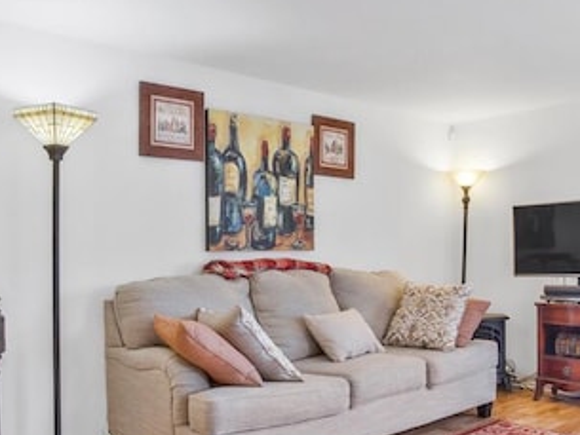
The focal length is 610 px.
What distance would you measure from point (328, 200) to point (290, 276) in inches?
36.2

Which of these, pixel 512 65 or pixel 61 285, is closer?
pixel 61 285

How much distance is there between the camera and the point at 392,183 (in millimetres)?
5063

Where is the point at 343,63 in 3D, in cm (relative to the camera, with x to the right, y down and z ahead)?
(32, -94, 386)

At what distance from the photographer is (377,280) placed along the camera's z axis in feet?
14.0

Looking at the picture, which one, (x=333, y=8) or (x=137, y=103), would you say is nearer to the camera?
(x=333, y=8)

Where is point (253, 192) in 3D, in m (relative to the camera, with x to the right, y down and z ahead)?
(-0.24, -0.16, 4.05)

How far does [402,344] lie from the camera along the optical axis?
155 inches

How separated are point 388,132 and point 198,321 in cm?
269

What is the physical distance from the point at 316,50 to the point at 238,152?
819 mm

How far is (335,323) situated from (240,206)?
1.01 metres

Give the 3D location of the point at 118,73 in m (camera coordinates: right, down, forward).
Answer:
(-0.97, -0.81, 3.50)

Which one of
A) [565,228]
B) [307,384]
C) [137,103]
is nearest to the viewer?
[307,384]

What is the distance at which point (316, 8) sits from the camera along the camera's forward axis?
2993mm

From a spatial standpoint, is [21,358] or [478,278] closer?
[21,358]

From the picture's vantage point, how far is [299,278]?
12.7ft

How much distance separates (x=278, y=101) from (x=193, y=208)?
3.44 feet

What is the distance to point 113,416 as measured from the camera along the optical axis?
3.19 meters

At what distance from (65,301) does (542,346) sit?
11.1ft

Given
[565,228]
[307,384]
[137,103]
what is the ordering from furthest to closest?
1. [565,228]
2. [137,103]
3. [307,384]

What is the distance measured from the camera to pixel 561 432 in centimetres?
367

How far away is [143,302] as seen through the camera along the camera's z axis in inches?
123

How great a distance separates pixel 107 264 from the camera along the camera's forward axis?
11.0 ft
